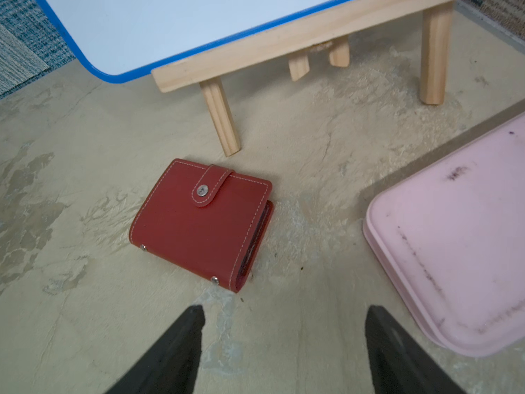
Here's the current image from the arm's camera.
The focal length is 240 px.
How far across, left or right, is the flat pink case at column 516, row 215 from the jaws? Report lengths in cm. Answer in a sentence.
It comes to 12.7 cm right.

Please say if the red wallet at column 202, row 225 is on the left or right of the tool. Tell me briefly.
Left for the red wallet at column 202, row 225.

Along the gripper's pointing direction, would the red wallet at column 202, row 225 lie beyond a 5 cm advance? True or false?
True.

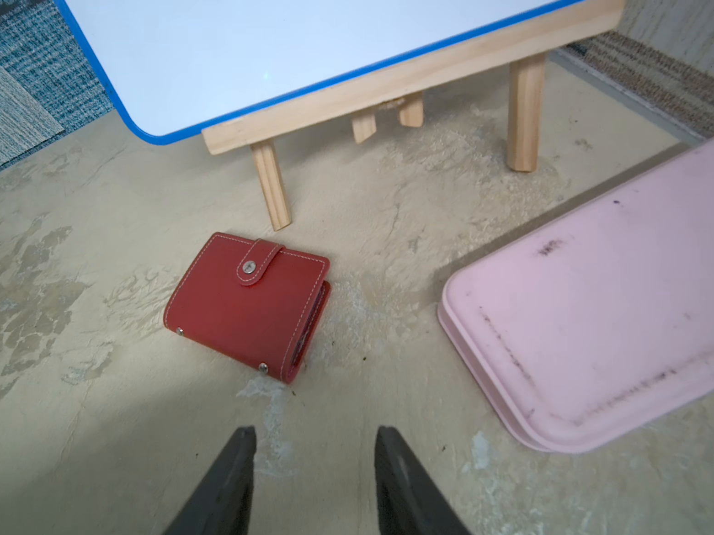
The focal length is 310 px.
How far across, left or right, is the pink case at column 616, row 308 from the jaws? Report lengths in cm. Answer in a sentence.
It comes to 14.0 cm right.

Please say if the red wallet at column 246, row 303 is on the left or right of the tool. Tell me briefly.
Left for the red wallet at column 246, row 303.

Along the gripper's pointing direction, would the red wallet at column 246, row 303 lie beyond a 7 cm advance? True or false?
True.

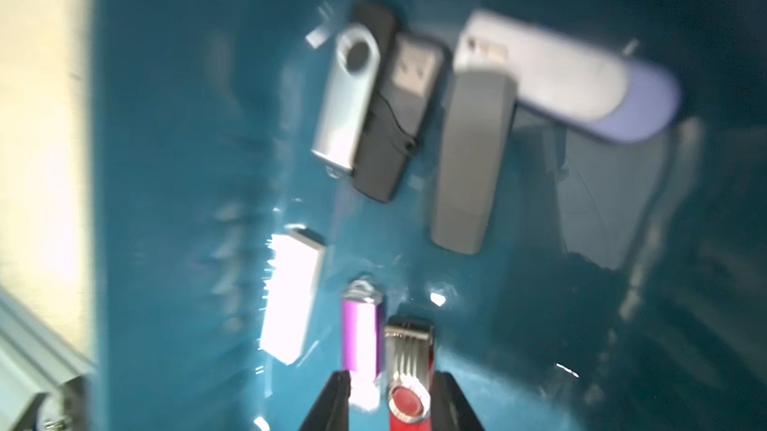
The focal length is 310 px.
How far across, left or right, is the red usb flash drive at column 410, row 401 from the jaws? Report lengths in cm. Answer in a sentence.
It comes to 0.7 cm right.

